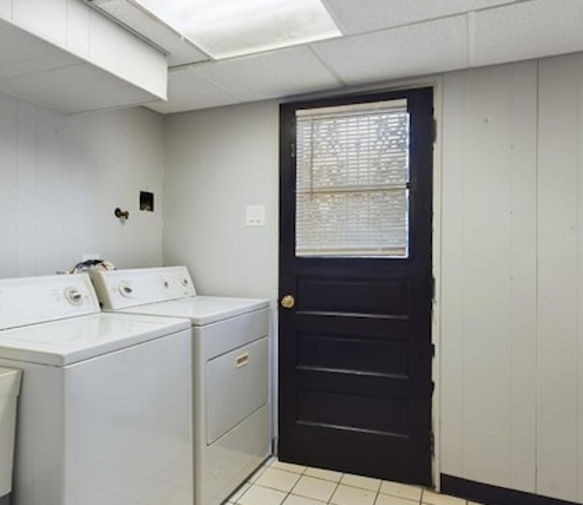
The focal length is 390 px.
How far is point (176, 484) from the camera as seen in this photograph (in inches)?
68.7

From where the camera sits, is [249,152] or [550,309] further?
[249,152]

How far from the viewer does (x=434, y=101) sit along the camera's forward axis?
2075 millimetres

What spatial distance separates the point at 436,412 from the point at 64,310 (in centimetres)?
193

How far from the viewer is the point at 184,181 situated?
9.26 ft

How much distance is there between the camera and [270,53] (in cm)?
192

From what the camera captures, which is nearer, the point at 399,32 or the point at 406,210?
the point at 399,32

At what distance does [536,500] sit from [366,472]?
87 centimetres

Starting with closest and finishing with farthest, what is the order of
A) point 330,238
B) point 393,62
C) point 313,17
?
1. point 313,17
2. point 393,62
3. point 330,238

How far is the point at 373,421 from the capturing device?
7.29 ft

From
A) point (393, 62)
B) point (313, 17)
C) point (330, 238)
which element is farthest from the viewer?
point (330, 238)

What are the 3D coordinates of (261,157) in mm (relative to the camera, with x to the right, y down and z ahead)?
(-182, -617, 2558)

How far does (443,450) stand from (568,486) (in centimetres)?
58

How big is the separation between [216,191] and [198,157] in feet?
0.94

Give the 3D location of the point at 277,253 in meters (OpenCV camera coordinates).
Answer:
(-0.07, 0.01, 2.50)

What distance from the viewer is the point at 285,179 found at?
2.44 metres

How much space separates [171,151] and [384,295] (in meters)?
1.80

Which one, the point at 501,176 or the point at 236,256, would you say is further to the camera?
the point at 236,256

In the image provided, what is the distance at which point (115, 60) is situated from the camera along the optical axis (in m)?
1.70

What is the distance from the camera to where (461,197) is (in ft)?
6.60

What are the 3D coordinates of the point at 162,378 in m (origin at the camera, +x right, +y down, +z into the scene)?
(-0.52, 0.51, 1.67)

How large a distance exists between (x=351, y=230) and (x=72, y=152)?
5.23ft

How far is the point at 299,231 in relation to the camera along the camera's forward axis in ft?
7.94
